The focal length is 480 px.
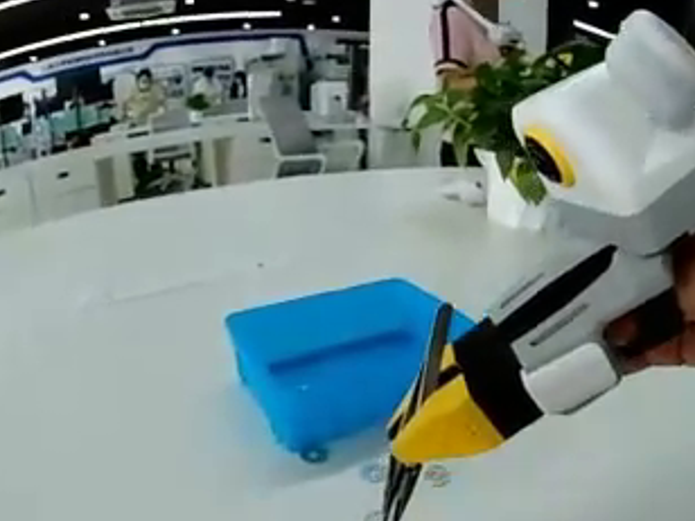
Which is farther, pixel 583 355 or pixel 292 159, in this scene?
pixel 292 159

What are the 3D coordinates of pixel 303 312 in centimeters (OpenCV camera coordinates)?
(-3.6, 4.3, 39.1)

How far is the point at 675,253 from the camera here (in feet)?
0.461

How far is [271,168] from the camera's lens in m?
2.672

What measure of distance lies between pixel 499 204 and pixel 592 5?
4.128 meters

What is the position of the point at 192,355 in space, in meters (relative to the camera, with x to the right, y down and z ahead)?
(-0.141, 0.083, 0.411)

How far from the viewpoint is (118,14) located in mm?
4121

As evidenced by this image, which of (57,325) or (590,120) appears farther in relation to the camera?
(57,325)

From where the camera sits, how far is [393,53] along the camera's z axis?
3.072 metres

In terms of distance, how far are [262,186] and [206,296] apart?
59.1cm

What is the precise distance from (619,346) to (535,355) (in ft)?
0.108

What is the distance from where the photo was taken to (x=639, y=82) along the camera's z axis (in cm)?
12.2

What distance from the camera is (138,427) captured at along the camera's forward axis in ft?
1.039

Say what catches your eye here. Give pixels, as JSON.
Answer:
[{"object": "tweezers", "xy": [436, 341]}]

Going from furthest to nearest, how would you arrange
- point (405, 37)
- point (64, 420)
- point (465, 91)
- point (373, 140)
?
point (373, 140) → point (405, 37) → point (465, 91) → point (64, 420)

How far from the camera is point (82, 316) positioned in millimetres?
487

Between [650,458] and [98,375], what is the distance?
18.28 inches

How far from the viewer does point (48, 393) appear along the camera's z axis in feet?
1.153
